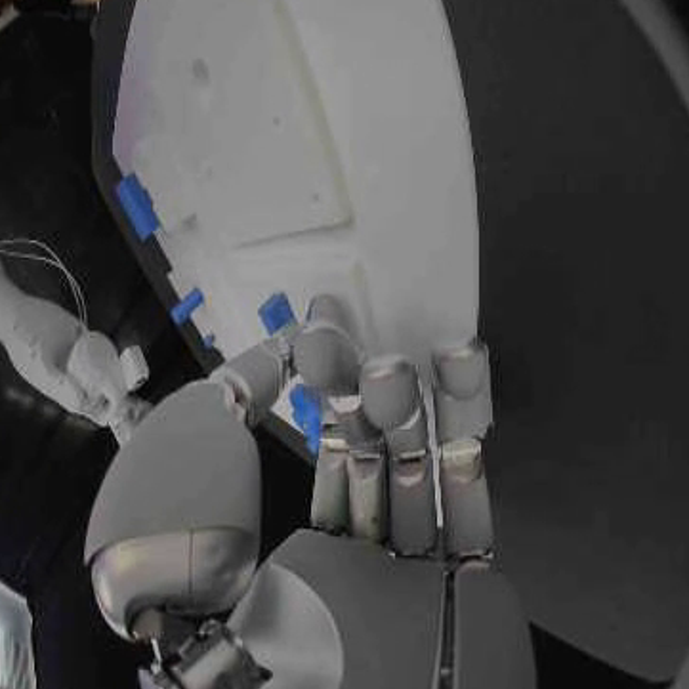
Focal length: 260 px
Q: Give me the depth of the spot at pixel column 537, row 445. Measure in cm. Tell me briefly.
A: The camera is 12.8 cm from the spot at pixel column 537, row 445.
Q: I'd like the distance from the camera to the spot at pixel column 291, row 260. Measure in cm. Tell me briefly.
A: Around 15.9 cm.
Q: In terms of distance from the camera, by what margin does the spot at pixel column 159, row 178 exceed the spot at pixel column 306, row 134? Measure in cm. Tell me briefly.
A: It's 8.7 cm farther away.
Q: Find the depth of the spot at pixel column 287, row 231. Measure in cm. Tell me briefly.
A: Approximately 14.1 cm.
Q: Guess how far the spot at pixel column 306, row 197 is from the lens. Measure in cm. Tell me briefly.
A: About 12.0 cm from the camera.
